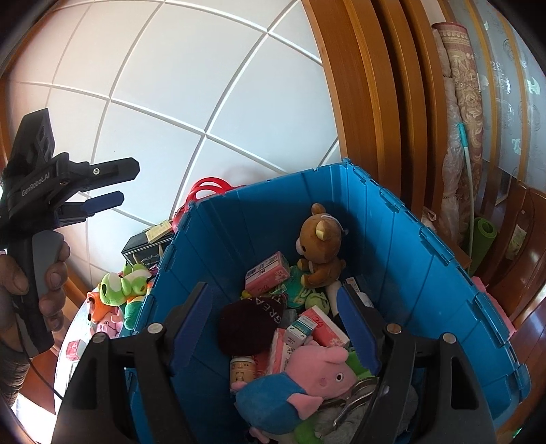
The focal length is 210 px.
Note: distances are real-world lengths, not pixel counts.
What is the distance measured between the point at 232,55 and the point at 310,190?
0.52 meters

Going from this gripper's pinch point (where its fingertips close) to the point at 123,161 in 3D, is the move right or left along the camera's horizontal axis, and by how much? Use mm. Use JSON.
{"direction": "left", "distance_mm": 117}

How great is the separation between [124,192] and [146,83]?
43.1cm

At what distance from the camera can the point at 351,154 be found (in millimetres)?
628

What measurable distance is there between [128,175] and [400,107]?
31.11 inches

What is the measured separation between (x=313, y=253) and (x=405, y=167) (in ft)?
1.80

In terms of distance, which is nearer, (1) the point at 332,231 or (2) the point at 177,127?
(1) the point at 332,231

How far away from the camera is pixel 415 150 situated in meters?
0.59

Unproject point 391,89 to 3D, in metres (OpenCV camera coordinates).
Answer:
(0.375, -0.444, 0.470)

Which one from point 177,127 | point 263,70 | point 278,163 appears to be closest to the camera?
point 263,70

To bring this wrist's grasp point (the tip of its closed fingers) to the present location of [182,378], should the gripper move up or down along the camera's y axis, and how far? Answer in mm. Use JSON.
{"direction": "down", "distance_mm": 175}

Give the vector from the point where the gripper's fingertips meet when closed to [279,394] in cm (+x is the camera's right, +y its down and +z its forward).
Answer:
(0.9, 18.7, 9.5)

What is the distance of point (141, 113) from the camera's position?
542 millimetres

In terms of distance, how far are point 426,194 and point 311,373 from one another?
865 millimetres

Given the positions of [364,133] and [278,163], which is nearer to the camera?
[364,133]

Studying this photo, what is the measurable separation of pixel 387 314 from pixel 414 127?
0.62 meters

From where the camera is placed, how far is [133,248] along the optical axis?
679 mm

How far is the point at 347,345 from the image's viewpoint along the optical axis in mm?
338

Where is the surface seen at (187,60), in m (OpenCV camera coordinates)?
(-0.277, -0.560, 0.475)

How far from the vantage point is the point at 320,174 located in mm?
495

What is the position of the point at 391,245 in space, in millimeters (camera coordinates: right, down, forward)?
(198, 23, 310)

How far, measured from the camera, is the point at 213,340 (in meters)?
0.36

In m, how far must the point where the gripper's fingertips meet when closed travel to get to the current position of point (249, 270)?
0.47

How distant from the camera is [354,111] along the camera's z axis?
21.57 inches

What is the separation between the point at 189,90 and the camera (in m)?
0.54

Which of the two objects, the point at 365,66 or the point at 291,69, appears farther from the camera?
the point at 291,69

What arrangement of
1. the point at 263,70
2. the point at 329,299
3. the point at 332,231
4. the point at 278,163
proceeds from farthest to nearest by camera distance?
the point at 278,163
the point at 263,70
the point at 329,299
the point at 332,231
